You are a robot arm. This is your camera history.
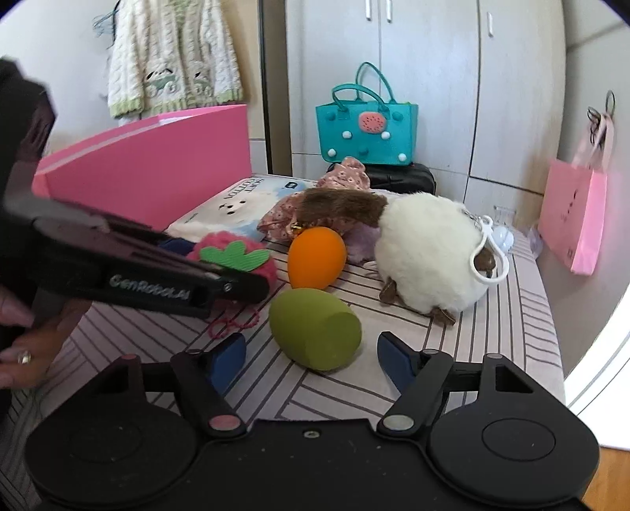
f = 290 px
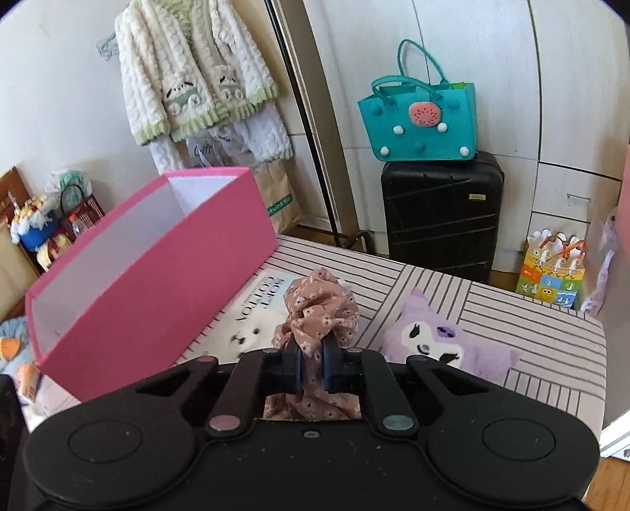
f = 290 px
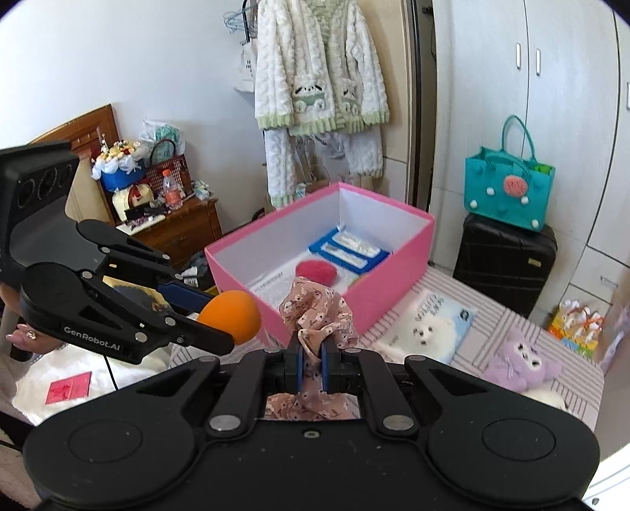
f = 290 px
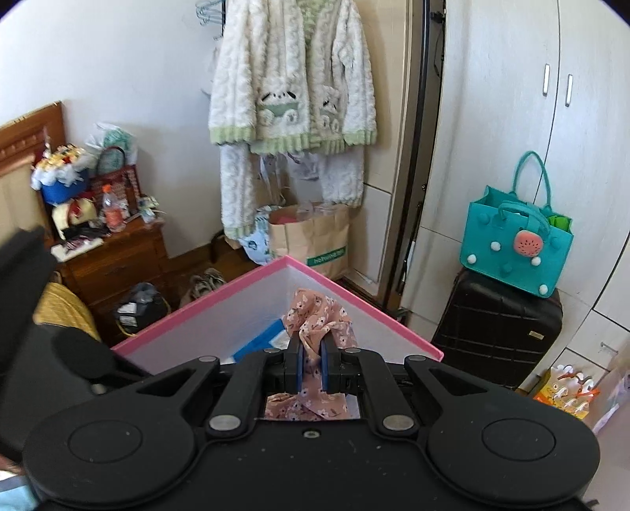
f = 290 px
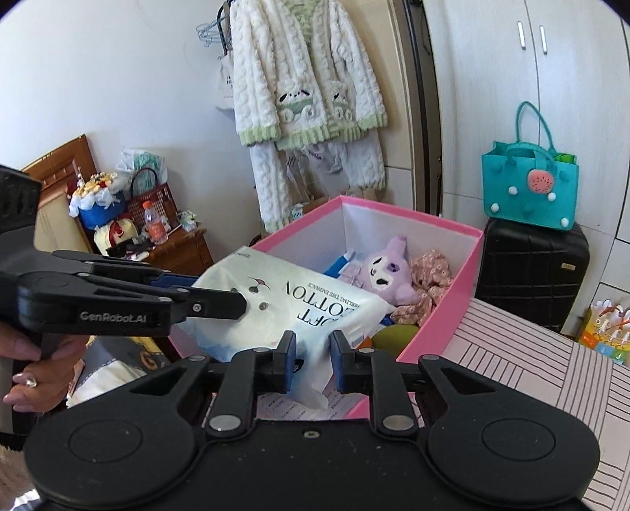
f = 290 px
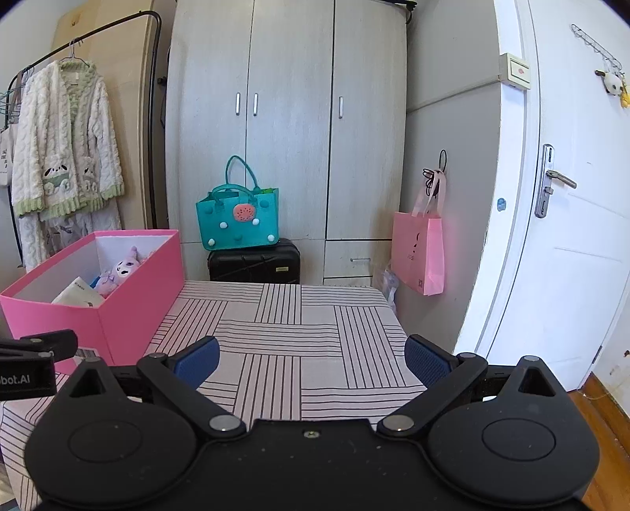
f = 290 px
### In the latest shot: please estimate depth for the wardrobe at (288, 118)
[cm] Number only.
108.7

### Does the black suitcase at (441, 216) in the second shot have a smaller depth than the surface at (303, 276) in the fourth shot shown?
No.

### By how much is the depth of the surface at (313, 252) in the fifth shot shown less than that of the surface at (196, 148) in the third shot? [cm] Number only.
97.7

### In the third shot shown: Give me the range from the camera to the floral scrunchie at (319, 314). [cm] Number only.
13.3

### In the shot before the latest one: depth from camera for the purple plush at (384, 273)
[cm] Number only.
32.2

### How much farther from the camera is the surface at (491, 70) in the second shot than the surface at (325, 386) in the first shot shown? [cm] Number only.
42.1

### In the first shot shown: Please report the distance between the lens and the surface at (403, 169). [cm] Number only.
86.1

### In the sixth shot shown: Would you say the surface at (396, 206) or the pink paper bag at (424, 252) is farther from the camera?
surface at (396, 206)

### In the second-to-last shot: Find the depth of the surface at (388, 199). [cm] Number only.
129.7

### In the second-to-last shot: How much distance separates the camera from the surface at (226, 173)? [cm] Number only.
143.2

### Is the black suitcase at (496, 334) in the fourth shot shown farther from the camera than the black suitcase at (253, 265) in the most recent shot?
No.

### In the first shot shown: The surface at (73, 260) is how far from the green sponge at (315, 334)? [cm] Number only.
10.1

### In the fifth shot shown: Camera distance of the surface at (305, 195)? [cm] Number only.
158.0

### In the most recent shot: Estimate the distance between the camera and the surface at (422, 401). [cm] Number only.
6.2

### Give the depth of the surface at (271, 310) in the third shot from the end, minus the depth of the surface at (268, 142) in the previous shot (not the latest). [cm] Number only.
-53.8

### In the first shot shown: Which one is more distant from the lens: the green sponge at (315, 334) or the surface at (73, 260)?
green sponge at (315, 334)

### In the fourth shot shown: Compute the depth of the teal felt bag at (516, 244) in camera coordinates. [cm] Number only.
58.8

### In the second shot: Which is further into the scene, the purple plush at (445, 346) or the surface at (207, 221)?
surface at (207, 221)

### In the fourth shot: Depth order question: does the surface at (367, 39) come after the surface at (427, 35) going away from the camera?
Yes.

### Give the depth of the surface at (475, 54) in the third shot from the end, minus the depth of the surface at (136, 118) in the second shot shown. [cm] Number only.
-17.7

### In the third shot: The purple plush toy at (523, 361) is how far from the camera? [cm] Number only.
28.4

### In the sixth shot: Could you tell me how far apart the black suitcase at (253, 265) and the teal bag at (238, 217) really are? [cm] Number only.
18.4

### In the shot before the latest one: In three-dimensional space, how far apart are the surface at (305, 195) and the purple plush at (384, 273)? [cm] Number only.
133.4

